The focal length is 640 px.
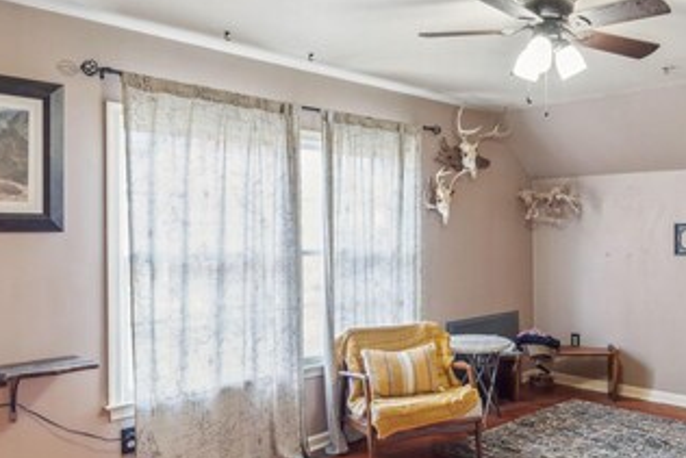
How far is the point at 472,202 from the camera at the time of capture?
5.30m

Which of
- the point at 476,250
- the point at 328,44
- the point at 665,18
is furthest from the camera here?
the point at 476,250

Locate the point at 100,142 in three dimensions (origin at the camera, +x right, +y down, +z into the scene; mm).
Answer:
(-1170, -434, 3511)

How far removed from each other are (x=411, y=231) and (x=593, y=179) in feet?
6.32

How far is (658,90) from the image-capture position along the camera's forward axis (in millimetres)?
4251

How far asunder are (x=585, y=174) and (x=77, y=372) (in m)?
4.19

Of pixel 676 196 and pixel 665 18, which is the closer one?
pixel 665 18

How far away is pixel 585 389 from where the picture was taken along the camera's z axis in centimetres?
541

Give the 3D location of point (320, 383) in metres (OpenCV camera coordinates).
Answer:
(-0.12, 1.03, 4.33)

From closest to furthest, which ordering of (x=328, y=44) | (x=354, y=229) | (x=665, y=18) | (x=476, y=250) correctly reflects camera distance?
(x=665, y=18), (x=328, y=44), (x=354, y=229), (x=476, y=250)

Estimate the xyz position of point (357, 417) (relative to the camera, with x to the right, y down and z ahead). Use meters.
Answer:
(0.11, 1.13, 3.85)

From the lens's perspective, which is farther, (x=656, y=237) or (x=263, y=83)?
(x=656, y=237)

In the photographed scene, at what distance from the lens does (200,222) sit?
374 cm

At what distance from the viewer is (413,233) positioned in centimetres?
475

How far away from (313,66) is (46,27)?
57.1 inches

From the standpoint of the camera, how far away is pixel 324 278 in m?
4.26

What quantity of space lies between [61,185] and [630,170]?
416 cm

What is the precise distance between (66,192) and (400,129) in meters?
2.21

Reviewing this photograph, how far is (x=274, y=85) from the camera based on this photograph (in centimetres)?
410

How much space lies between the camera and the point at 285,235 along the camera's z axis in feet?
13.3

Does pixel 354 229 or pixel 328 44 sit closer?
pixel 328 44

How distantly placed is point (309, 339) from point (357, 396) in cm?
53

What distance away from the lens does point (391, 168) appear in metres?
4.61
